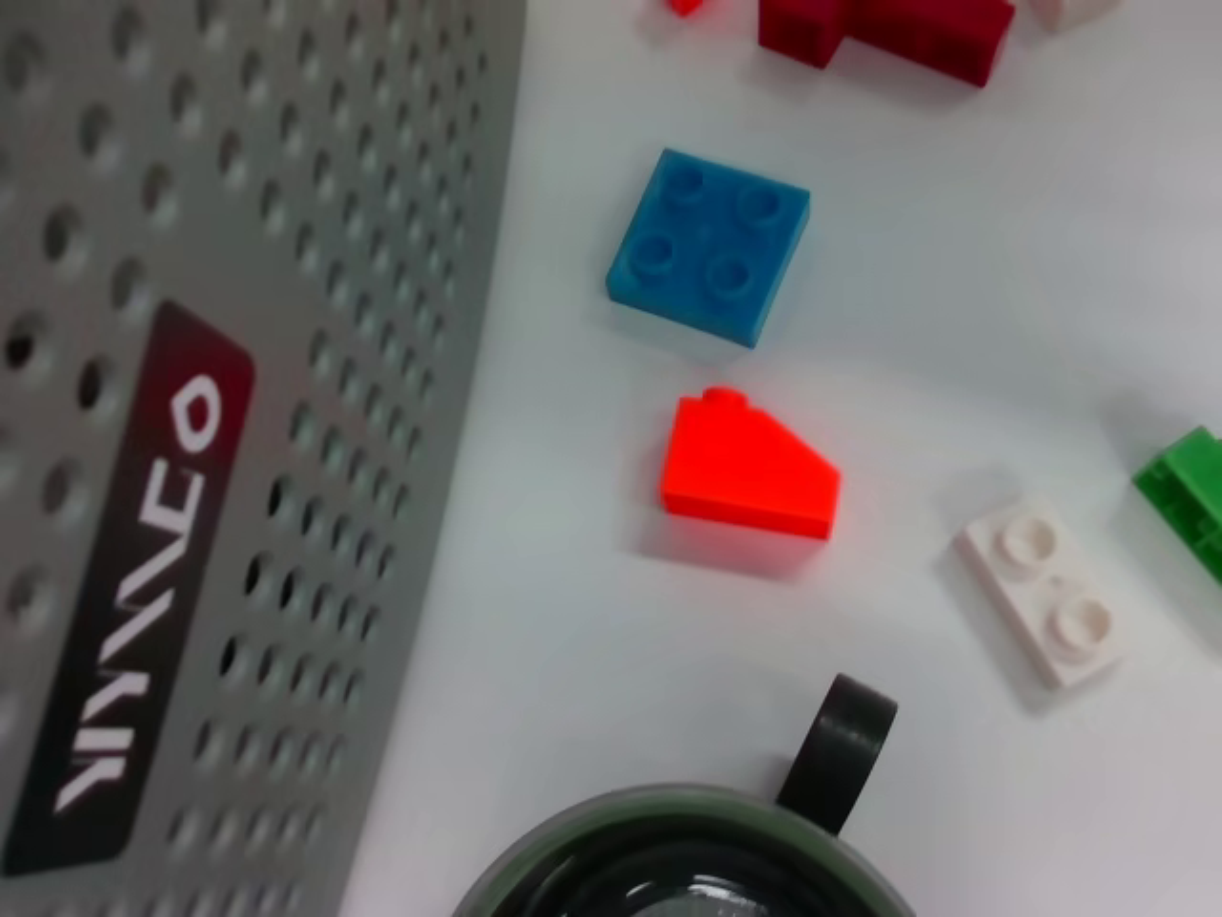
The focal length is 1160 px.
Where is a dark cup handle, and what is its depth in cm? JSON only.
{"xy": [842, 746], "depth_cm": 17.1}
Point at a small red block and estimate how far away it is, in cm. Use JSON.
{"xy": [739, 469], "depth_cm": 21.0}
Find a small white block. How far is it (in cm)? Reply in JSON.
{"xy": [1020, 549], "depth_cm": 20.4}
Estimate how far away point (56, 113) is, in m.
0.099
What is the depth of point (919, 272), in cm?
23.2
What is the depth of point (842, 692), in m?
0.176
